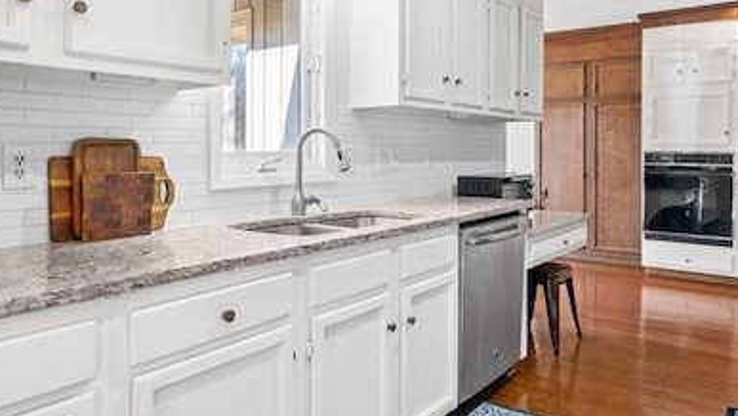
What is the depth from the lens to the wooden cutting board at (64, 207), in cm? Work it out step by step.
Edge pixels: (47, 199), (175, 199)
Actual span parallel to the image plane: about 39.3 cm
Apparent span = 175 - 47 = 128 px
Focal length: about 580 px
Distance = focal length * actual span / apparent span = 580 * 39.3 / 128 = 178.1 cm
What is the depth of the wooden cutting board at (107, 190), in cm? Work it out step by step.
Edge pixels: (112, 137), (112, 239)
Actual span parallel to the image plane: about 32.8 cm
Apparent span = 239 - 137 = 102 px
Distance = focal length * actual span / apparent span = 580 * 32.8 / 102 = 186.5 cm
